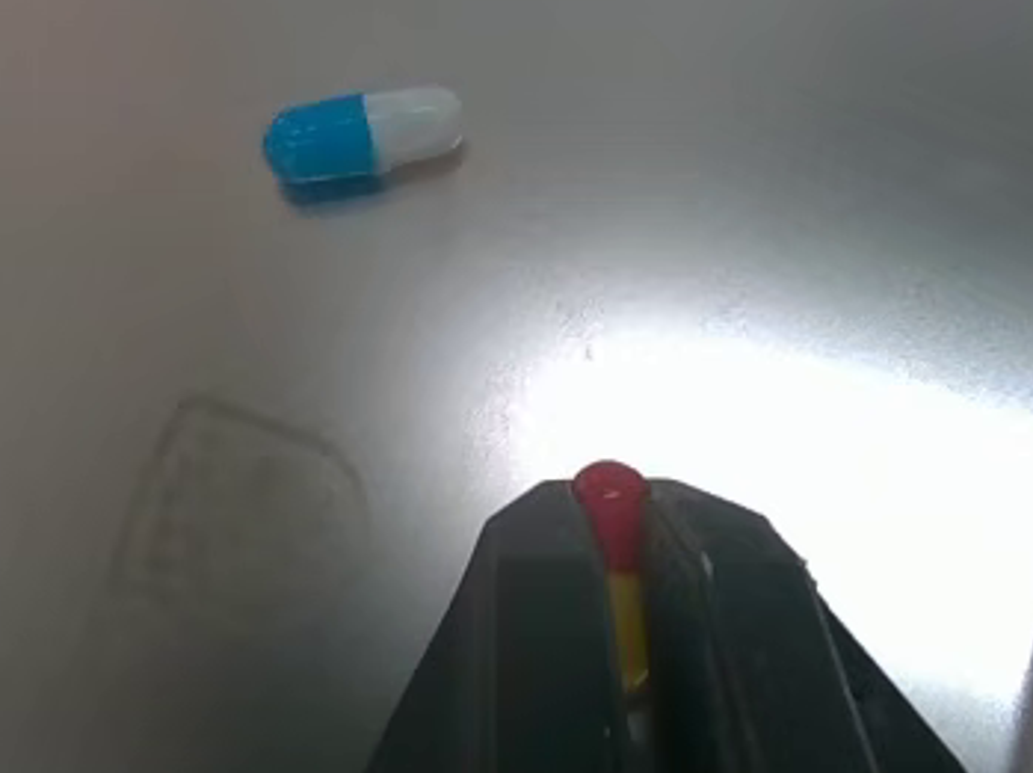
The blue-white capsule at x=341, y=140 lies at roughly 11.7 centimetres from the camera.
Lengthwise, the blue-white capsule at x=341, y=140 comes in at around 2.0 centimetres.
